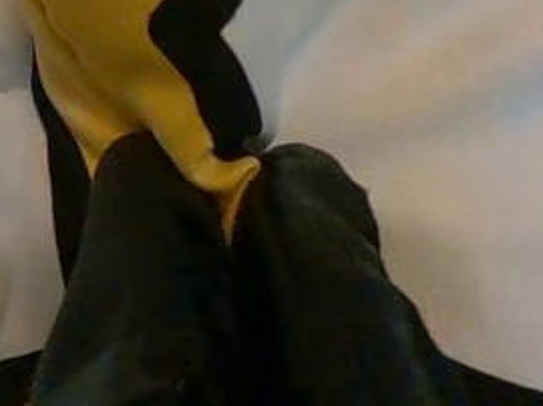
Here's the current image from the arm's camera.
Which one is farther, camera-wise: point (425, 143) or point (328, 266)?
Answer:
point (425, 143)
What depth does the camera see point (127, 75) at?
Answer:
approx. 86 mm
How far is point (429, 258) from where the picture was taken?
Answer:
approx. 104 mm
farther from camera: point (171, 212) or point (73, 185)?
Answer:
point (73, 185)
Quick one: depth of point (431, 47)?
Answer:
approx. 107 mm
